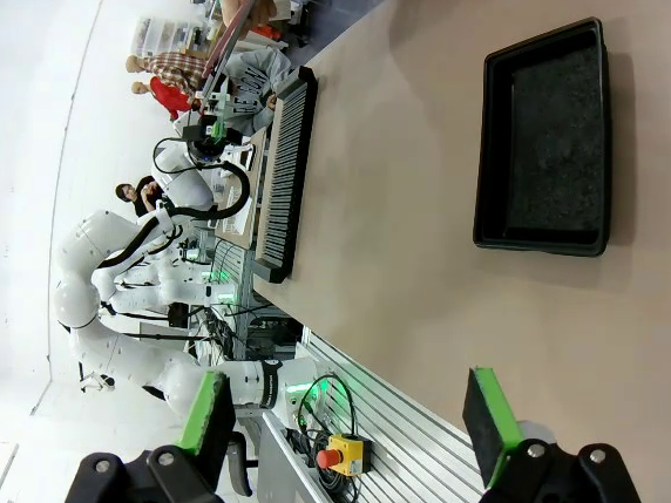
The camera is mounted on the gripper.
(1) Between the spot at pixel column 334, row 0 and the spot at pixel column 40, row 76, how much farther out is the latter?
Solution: 0.70 meters
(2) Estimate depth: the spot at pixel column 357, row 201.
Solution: 0.66 meters
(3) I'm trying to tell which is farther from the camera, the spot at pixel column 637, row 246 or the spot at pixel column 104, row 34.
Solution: The spot at pixel column 104, row 34
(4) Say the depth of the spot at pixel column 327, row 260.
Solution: 0.75 meters
